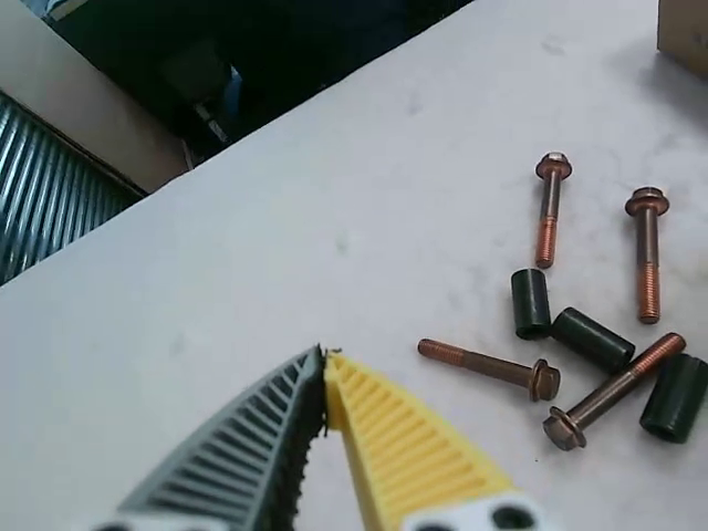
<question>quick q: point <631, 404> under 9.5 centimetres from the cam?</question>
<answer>No.</answer>
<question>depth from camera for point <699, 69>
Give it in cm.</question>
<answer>31.6 centimetres.</answer>
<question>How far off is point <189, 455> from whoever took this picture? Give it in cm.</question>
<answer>9.1 centimetres.</answer>
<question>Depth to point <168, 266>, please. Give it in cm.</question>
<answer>48.2 centimetres.</answer>
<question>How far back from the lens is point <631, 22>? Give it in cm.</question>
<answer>37.4 centimetres.</answer>
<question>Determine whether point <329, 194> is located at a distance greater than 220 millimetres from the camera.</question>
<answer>Yes.</answer>
